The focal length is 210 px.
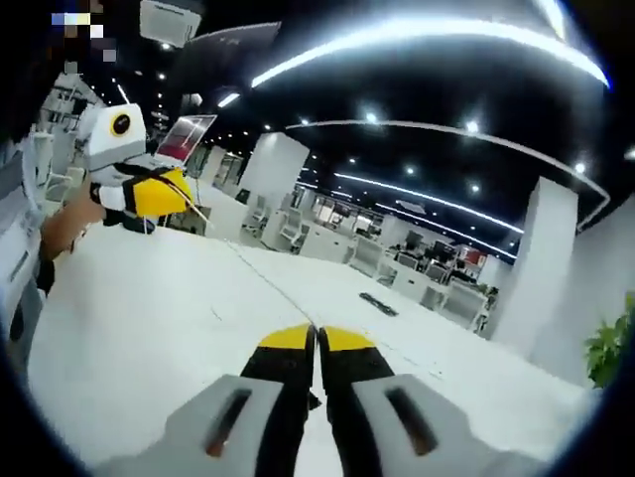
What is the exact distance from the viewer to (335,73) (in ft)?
7.447

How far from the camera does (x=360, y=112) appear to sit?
3.023 m

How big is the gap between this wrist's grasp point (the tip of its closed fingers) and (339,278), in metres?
0.720

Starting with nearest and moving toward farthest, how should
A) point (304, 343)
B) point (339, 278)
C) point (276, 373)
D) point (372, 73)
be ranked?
point (276, 373), point (304, 343), point (339, 278), point (372, 73)

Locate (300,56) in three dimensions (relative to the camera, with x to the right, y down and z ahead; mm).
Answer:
(-183, -2003, 1695)

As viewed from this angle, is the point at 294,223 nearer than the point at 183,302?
No

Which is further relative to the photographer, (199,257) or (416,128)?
(416,128)

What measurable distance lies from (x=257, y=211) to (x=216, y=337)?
444.9cm

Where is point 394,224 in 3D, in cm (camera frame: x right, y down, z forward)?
(179.2, -27.2, 460.4)

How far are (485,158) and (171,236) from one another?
3901 millimetres

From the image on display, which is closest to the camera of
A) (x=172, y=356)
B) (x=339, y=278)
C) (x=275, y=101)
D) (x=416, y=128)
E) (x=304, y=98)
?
(x=172, y=356)

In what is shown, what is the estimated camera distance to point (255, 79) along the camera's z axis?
95.16 inches

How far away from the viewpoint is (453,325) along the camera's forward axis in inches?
28.25

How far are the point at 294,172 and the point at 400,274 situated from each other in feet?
12.317

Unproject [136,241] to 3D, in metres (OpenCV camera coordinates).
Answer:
(-0.404, 0.014, 0.341)

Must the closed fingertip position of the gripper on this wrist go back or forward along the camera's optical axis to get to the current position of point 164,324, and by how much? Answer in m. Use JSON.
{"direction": "forward", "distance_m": 0.070}

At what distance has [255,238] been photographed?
4049mm

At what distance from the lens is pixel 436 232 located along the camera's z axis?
14.993 ft

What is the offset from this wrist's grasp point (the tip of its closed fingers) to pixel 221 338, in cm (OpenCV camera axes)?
(-13.8, 8.2, 10.9)

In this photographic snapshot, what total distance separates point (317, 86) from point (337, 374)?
3600 mm

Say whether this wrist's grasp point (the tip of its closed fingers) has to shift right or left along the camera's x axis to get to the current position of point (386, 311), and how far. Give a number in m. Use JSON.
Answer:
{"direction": "right", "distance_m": 0.212}

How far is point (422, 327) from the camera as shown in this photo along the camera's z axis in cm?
58.4

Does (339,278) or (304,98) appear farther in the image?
(304,98)

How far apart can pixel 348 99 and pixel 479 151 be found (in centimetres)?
226.9

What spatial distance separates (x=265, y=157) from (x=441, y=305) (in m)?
4.486

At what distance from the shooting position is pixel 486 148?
2.192 m

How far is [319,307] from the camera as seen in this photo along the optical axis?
0.480 m
